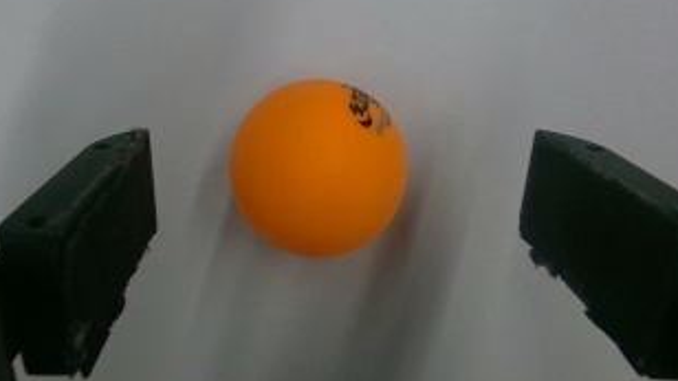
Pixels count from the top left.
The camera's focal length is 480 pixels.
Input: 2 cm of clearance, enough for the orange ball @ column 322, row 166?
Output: no
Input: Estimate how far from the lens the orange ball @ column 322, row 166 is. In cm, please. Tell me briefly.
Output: The range from the camera to the orange ball @ column 322, row 166 is 10.0 cm.
